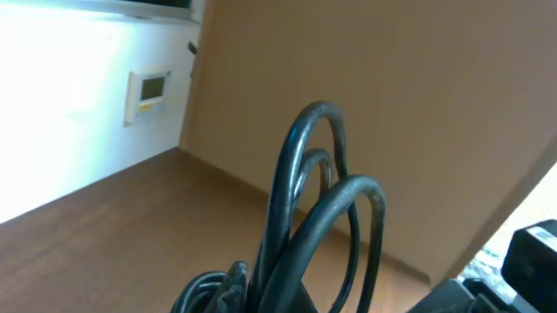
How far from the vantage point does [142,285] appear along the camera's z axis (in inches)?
22.13

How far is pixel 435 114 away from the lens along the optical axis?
730 millimetres

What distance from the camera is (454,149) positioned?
28.93 inches

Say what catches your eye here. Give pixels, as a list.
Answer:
- cables (321, 209)

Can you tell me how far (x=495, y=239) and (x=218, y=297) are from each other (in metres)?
0.866

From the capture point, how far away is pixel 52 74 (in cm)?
55.2

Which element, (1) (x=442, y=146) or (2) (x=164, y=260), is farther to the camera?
(1) (x=442, y=146)

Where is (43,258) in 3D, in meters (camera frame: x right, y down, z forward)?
(-0.402, 0.175, 0.546)

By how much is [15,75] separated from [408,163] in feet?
2.547

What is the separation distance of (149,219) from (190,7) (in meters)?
0.566

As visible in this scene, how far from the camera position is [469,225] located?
76.7 cm

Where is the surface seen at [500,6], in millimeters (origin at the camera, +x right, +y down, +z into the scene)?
(417, -282, 636)

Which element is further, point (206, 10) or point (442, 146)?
point (206, 10)

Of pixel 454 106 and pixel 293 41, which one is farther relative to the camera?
pixel 293 41

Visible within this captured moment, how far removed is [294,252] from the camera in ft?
0.265

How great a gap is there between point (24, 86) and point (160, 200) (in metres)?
0.364

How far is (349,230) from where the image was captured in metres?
0.890

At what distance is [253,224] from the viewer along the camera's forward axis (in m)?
0.807
